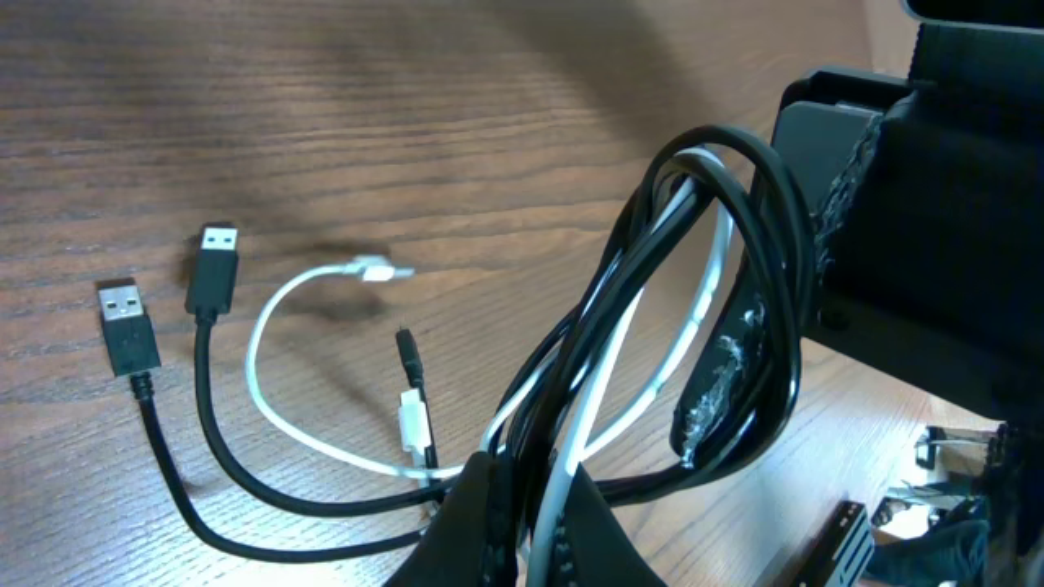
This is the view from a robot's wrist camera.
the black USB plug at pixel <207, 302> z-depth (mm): 216
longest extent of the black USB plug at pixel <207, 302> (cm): 3.9
